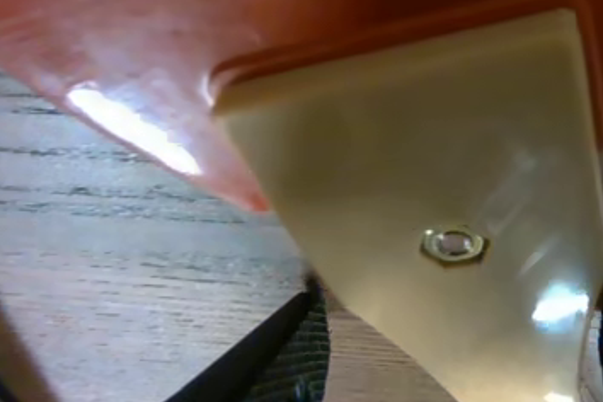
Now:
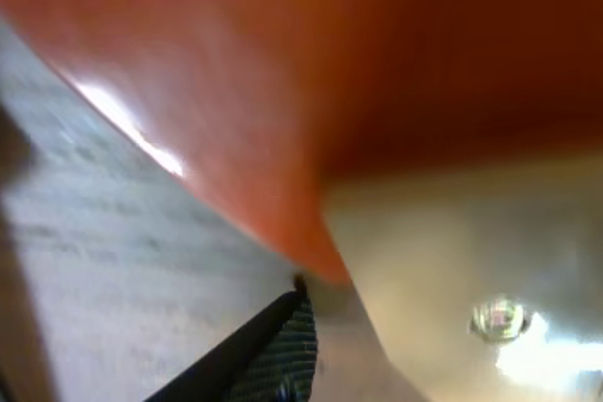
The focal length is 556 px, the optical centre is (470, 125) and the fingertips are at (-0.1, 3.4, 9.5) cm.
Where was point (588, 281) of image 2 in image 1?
[552, 190]
